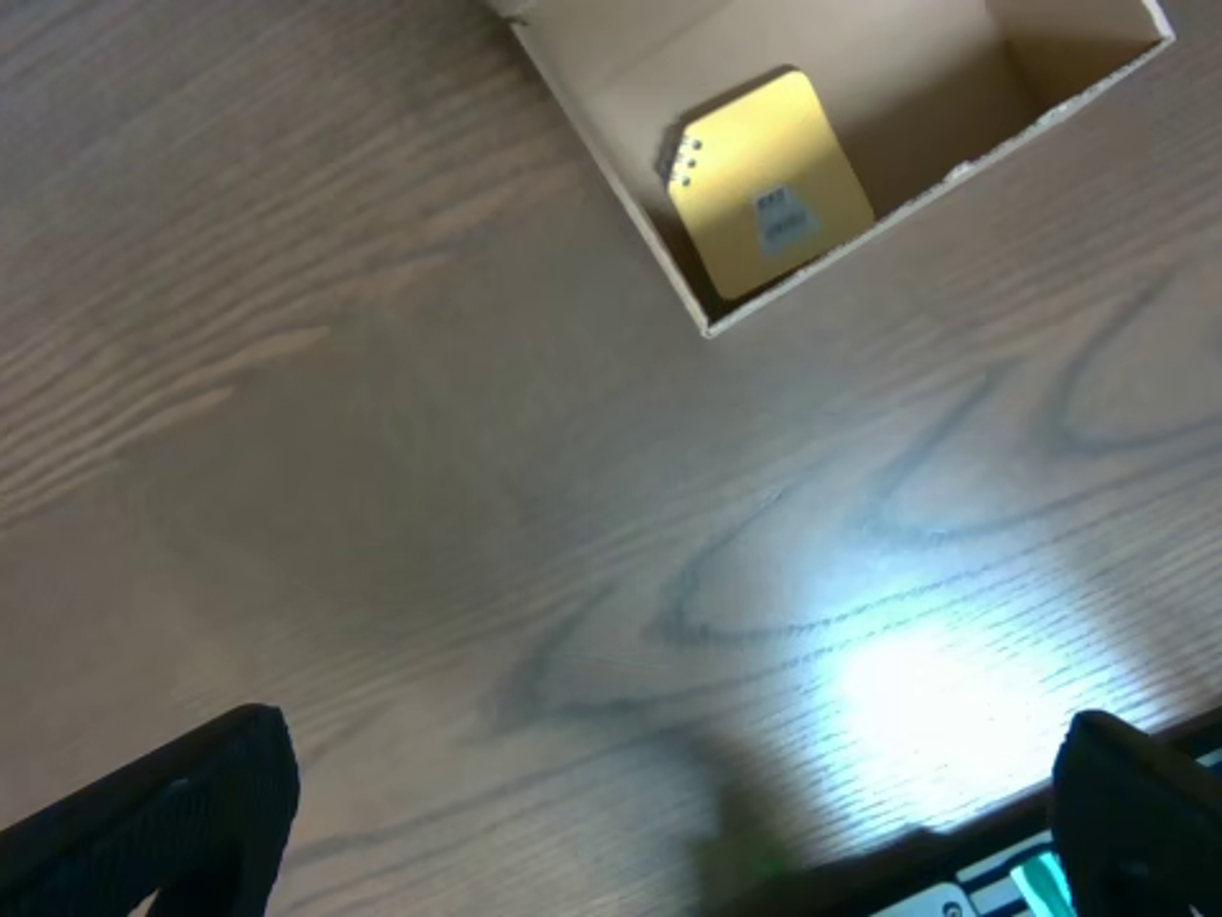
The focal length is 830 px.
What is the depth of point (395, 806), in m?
0.448
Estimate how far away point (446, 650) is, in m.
0.435
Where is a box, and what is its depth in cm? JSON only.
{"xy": [945, 75], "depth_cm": 38.0}
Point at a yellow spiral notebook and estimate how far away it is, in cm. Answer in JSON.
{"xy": [765, 187], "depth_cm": 38.2}
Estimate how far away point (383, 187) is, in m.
0.407
